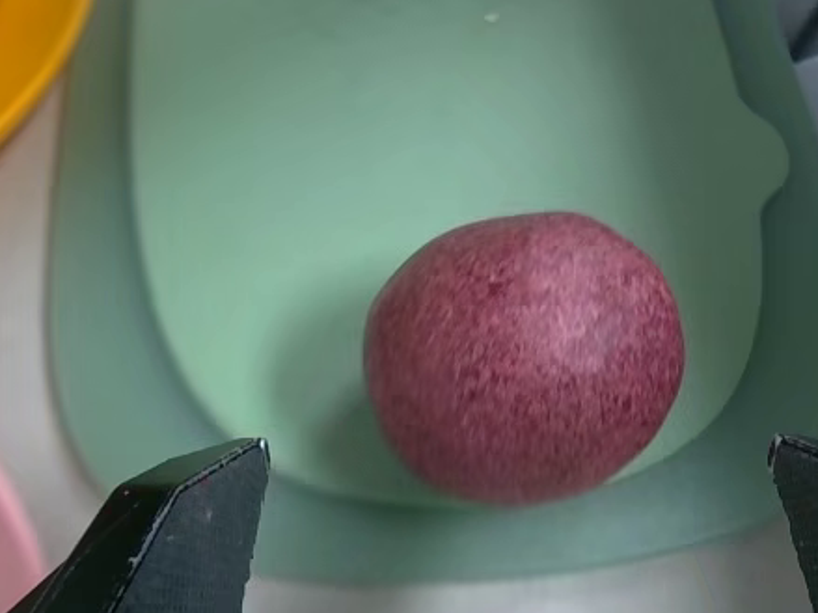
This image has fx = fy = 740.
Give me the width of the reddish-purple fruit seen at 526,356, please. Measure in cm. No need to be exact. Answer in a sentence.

The reddish-purple fruit seen at 526,356 has a width of 6 centimeters.

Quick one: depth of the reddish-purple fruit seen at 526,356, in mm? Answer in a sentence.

In this image, the depth of the reddish-purple fruit seen at 526,356 is roughly 122 millimeters.

